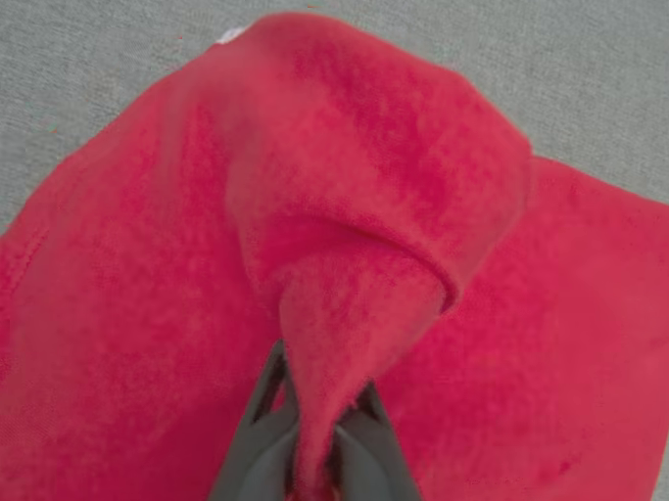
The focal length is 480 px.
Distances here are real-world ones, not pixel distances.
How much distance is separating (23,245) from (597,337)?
24.3cm

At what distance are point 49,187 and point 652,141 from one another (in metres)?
0.29

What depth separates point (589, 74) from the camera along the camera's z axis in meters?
0.26

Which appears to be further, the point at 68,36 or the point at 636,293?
the point at 636,293

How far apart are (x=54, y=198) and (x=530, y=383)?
204 millimetres

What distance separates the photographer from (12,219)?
0.18m

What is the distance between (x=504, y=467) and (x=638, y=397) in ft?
0.26

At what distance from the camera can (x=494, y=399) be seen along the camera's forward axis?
0.658 feet

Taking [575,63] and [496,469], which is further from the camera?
[575,63]

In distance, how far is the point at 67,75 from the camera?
7.44 inches

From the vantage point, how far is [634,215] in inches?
9.36

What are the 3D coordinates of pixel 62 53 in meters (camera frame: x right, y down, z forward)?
(-0.111, -0.081, 0.190)

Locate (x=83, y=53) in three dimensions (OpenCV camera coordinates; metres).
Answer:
(-0.103, -0.081, 0.192)

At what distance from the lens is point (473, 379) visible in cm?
20.0

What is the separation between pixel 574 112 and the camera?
0.25 metres

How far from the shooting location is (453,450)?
0.638ft

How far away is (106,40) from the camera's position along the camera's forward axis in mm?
195

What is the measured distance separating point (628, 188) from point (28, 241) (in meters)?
0.28

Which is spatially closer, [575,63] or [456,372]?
[456,372]

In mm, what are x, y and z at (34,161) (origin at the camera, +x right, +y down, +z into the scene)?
(-117, -35, 181)

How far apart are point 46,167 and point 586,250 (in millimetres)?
235
